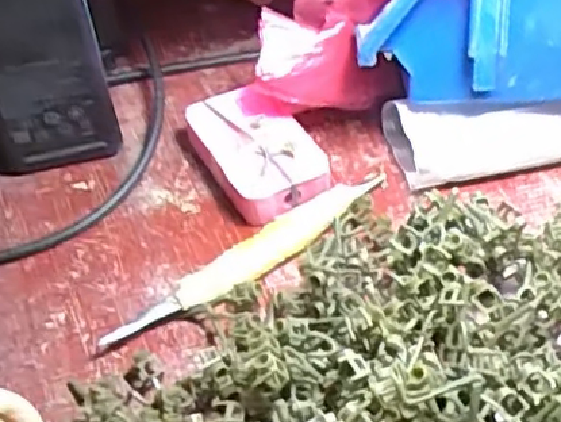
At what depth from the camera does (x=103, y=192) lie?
39.0 centimetres

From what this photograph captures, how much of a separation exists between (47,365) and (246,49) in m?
0.21

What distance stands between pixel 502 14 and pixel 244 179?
0.450 ft

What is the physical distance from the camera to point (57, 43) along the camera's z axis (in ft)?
1.13

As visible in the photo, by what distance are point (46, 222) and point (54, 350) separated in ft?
0.22

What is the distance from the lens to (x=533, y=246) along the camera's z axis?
32.3cm

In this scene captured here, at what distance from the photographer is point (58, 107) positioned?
0.37 metres

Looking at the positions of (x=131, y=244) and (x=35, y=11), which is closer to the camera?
(x=35, y=11)

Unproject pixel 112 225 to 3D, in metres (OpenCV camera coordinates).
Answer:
(-0.076, 0.007, 0.373)

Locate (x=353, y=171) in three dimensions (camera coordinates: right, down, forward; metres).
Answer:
(0.037, -0.020, 0.395)

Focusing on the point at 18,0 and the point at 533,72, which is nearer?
the point at 18,0

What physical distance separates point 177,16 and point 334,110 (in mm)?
136

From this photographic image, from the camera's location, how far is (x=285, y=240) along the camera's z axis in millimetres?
352

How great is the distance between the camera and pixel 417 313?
0.990 ft

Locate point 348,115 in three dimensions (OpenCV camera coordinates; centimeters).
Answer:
(3.5, -4.9, 40.8)

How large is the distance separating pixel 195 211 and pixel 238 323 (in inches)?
2.82

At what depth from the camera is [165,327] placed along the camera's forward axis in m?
0.34

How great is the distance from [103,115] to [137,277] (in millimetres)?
81

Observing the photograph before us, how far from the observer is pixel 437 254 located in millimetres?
315

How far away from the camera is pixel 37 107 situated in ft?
1.19

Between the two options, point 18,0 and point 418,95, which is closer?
point 18,0
